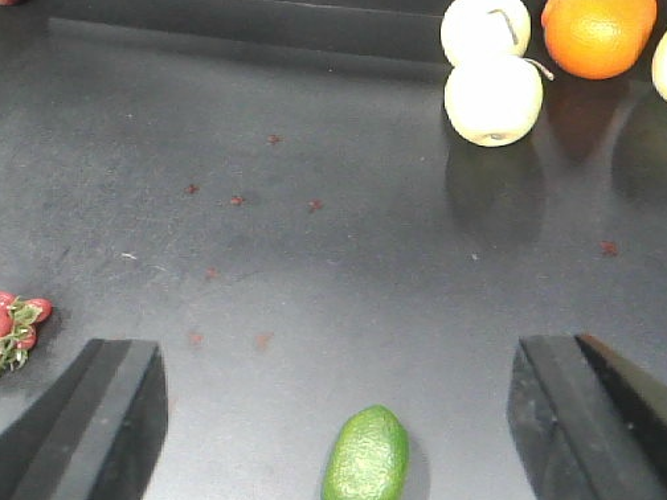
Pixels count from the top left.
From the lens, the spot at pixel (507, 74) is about 21.1 in away.
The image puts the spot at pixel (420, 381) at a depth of 18.9 in.
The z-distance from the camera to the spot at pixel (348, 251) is 21.5 in.
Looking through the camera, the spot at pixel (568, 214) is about 21.2 in away.
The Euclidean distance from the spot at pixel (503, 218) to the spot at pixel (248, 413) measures 10.1 in.
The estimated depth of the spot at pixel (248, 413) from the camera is 19.0 in.
